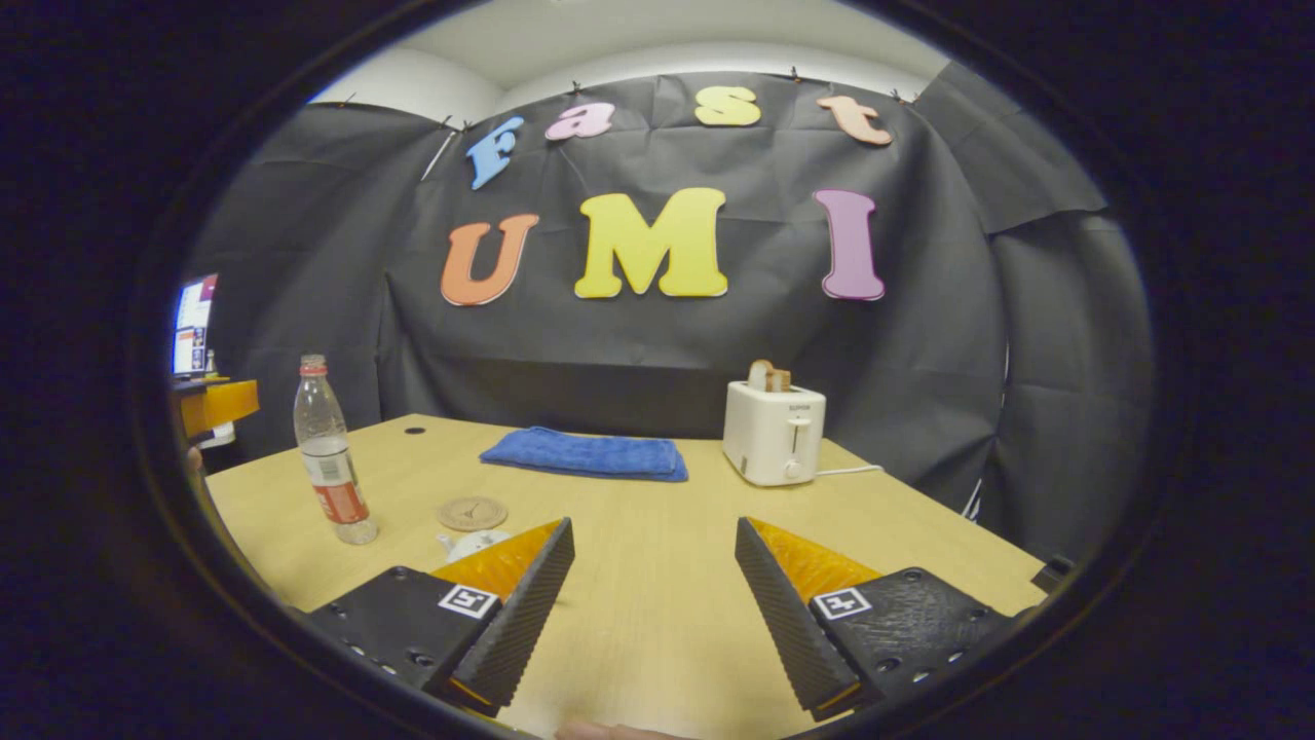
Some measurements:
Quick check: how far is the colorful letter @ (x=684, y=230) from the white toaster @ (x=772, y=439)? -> ~527 mm
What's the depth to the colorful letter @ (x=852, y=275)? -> ~589 mm
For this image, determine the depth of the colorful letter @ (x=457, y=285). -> ~768 mm
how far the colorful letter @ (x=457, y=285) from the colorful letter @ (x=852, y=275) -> ~993 mm
